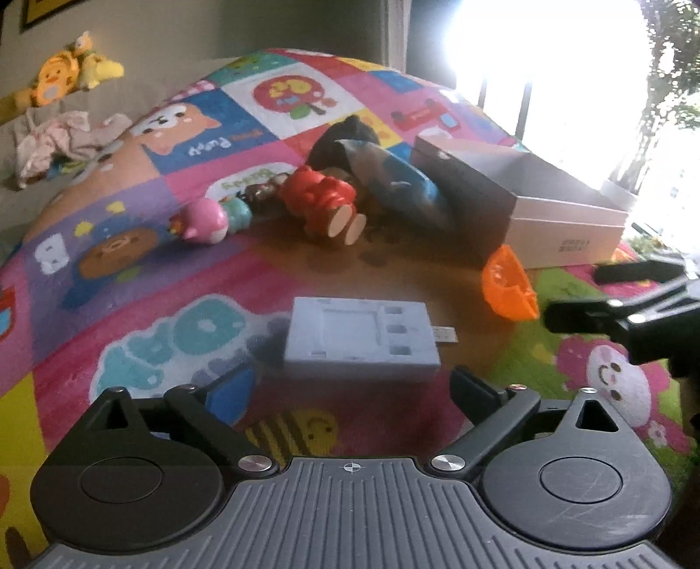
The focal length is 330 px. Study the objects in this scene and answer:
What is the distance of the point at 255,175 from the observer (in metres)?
0.386

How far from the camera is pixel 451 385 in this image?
0.131 m

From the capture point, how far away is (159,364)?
15.6cm

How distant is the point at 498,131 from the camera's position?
0.628 m

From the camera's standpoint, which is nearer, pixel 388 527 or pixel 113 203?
pixel 388 527

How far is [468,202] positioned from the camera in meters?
0.271

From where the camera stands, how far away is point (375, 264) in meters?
0.248

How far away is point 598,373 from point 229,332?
0.239 meters

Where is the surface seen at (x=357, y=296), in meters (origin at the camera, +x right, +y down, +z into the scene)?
(0.005, 0.004, 0.218)

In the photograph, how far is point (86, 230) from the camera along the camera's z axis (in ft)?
0.826

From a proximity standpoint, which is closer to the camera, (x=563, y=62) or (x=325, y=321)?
(x=325, y=321)

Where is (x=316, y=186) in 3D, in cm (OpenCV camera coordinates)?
(-2.7, -8.3, 25.5)

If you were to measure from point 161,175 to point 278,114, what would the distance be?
0.763 ft

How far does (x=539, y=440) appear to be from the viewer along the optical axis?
0.206 feet

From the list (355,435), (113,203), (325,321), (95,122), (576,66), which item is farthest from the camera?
(576,66)

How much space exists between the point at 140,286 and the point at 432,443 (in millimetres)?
216

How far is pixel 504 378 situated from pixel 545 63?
123.08 inches
